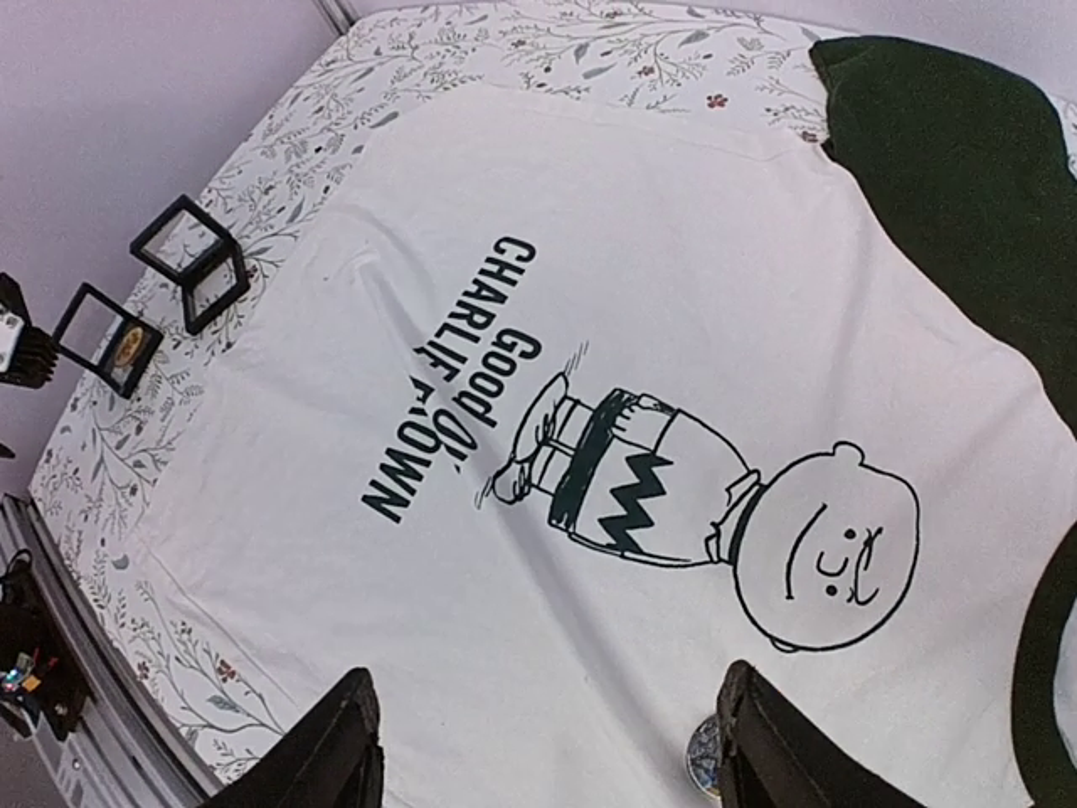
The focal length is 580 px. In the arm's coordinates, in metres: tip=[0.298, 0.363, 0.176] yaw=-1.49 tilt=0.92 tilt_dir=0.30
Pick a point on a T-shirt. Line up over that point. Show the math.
T-shirt: pixel (596, 413)
Where the gripper would land: (650, 672)
Gap right in the image ≈ -0.018 m
Gap up in the image ≈ 0.130 m
Image right, in the arm's axes = (cos(yaw), sin(yaw)) = (cos(-1.49), sin(-1.49)) = (0.081, -0.997)
Image up, in the arm's axes = (-sin(yaw), cos(yaw)) = (0.997, 0.081)
Move = gap right × image right + gap up × image up = -0.018 × (0.081, -0.997) + 0.130 × (0.997, 0.081) = (0.128, 0.028) m
Goal = tip + move = (0.298, 0.363) + (0.128, 0.028) = (0.426, 0.391) m
Length of the move = √(0.128² + 0.028²) = 0.131 m
Lined up already (within 0.02 m)? 0.131 ≥ 0.02, so no
